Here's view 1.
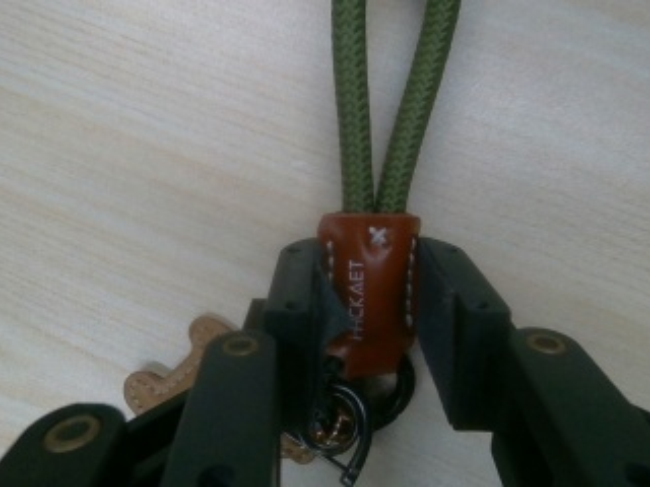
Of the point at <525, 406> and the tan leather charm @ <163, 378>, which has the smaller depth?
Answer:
The point at <525, 406>
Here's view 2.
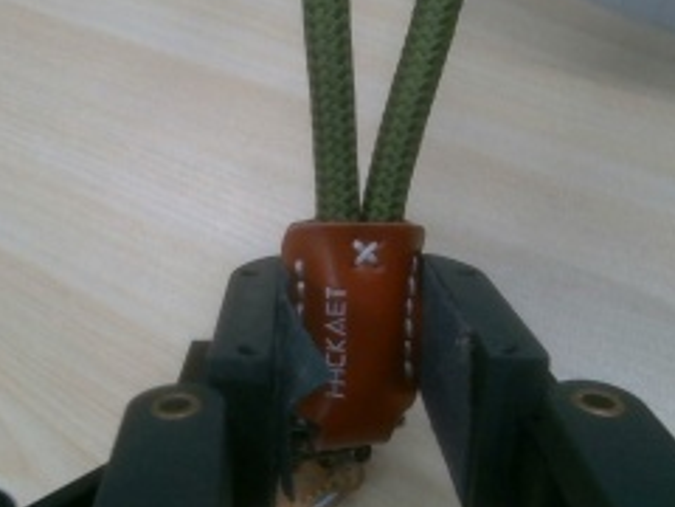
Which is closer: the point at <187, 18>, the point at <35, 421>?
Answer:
The point at <35, 421>
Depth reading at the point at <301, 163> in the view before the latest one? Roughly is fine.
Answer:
Approximately 12cm
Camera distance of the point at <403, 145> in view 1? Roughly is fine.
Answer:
Approximately 9cm
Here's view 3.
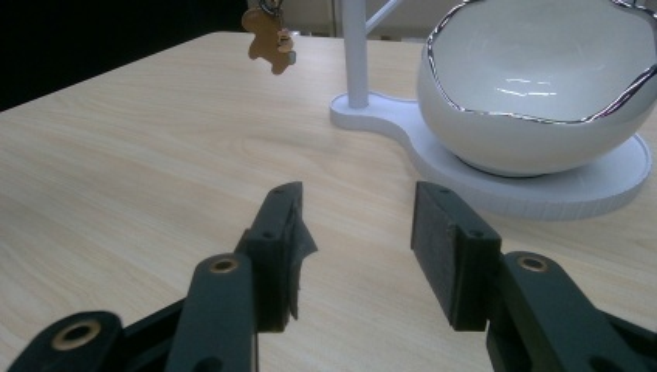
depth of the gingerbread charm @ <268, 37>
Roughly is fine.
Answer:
Approximately 26cm
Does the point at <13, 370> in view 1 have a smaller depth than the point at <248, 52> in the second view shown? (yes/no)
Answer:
Yes
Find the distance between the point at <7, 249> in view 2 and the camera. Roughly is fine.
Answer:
Approximately 18cm
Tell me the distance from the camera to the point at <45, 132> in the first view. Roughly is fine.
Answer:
Approximately 12cm
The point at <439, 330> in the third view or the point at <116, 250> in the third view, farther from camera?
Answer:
The point at <116, 250> in the third view
